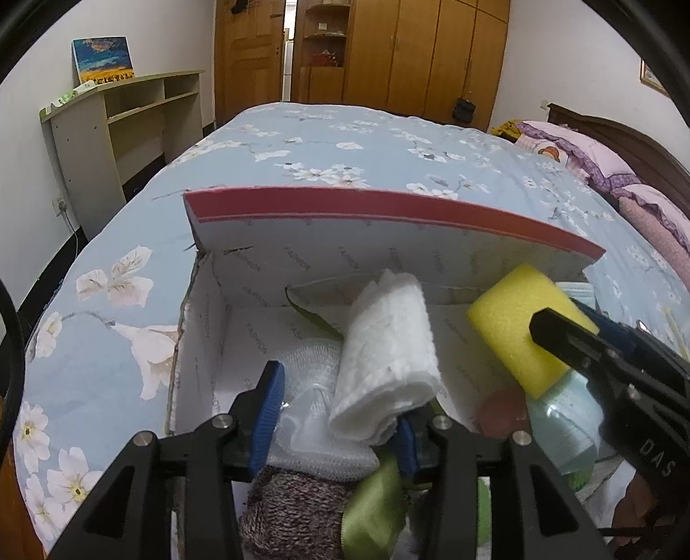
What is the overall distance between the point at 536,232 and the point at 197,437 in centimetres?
18.9

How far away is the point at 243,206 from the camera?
105mm

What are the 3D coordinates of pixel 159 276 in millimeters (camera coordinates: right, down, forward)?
(-144, -5, 178)

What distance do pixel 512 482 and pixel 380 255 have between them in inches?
4.67

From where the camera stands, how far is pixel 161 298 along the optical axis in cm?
16.2

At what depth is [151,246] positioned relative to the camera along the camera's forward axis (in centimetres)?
20.6

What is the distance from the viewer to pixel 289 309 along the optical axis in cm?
17.2

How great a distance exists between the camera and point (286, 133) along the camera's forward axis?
54.4 cm

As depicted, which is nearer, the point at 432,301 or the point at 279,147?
the point at 432,301

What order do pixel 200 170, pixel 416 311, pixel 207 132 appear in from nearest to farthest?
pixel 416 311 < pixel 200 170 < pixel 207 132

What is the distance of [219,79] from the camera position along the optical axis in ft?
7.376

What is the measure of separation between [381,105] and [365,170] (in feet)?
8.154

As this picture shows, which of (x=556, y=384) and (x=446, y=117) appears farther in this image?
(x=446, y=117)

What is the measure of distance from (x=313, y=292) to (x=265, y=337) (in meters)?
0.040

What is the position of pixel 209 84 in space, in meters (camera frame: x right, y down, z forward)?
(-1.439, -2.200, 2.179)

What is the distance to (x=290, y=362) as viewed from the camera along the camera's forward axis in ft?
0.382

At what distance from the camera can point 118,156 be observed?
105.7 centimetres

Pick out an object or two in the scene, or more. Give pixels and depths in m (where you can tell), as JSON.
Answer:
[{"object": "rolled white towel", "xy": [385, 355], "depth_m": 0.086}, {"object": "pale mesh cloth", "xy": [305, 395]}, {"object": "green ribbon", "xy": [373, 512], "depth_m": 0.069}, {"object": "bed", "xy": [341, 141], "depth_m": 0.518}, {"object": "open box", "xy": [385, 243], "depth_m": 0.135}, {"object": "grey knit sock", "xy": [291, 516], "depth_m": 0.066}]
